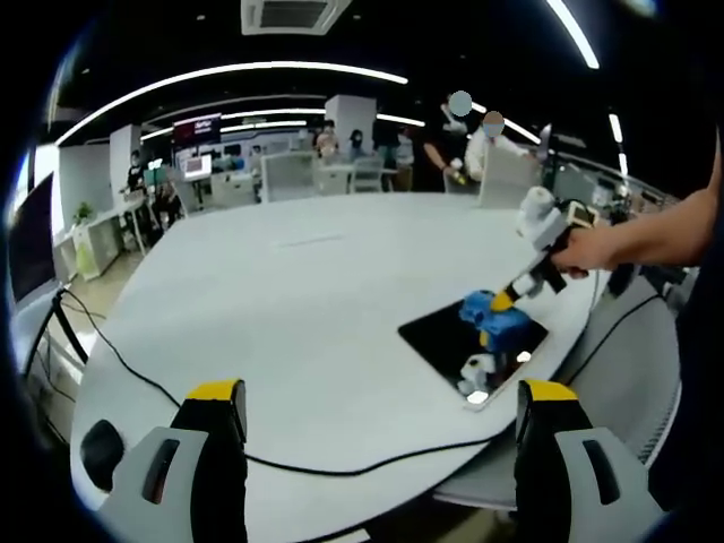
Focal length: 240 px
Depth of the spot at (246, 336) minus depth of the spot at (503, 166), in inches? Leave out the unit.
-33.3
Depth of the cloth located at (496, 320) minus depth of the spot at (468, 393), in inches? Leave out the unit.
3.4
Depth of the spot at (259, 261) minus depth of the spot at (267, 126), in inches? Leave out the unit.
-140.0
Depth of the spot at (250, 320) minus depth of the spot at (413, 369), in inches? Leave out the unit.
2.1
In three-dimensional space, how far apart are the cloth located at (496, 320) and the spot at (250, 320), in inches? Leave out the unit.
14.7
